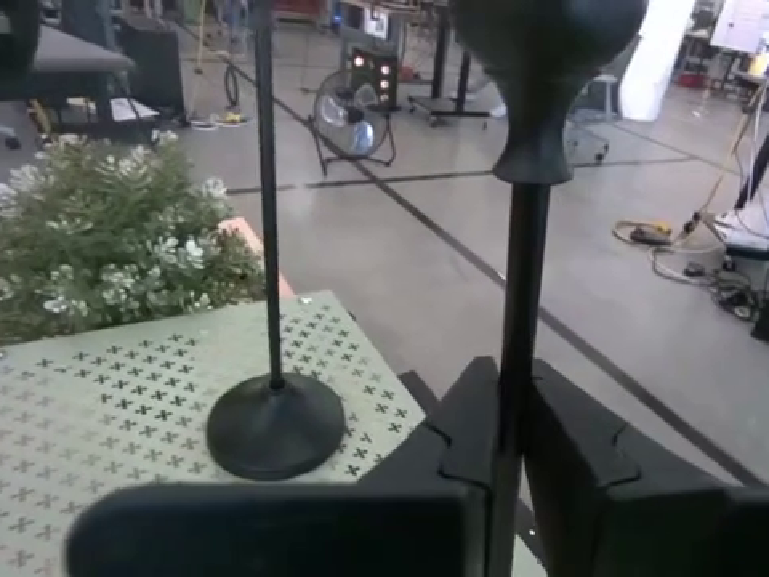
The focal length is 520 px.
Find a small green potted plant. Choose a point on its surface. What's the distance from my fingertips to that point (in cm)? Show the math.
Where the fingertips would meet: pixel (510, 379), depth ≈ 10.9 cm
Small green potted plant: pixel (101, 254), depth ≈ 32.4 cm
Forward = object depth - fingertip depth = 32.4 - 10.9 = 21.5 cm
Right of the fingertips ≈ -23.5 cm
Down from the fingertips ≈ -4.2 cm
Distance = sqrt(forward^2 + right^2 + down^2) = sqrt(21.5^2 + (-23.5)^2 + (-4.2)^2) = 32.1 cm
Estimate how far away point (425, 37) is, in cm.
490.2
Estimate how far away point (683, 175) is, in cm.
446.6
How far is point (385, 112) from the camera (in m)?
3.775
